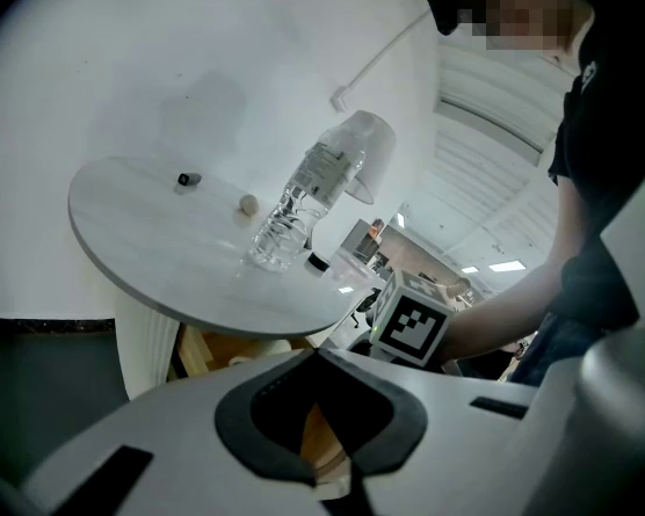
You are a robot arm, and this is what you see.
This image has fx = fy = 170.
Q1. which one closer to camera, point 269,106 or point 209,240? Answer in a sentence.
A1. Of point 209,240 and point 269,106, the one nearer the lens is point 209,240.

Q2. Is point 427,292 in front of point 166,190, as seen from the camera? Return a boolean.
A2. True

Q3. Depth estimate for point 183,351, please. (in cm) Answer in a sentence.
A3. The depth of point 183,351 is 20.7 centimeters.

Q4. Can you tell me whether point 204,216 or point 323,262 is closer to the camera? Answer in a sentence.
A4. Between point 204,216 and point 323,262, the one that comes first in depth is point 204,216.

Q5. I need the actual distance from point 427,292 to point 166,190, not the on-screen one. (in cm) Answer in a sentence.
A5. The distance separating point 427,292 and point 166,190 is roughly 38.5 centimeters.

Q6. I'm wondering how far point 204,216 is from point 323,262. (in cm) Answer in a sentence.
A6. The estimated distance from point 204,216 to point 323,262 is 23.3 centimeters.

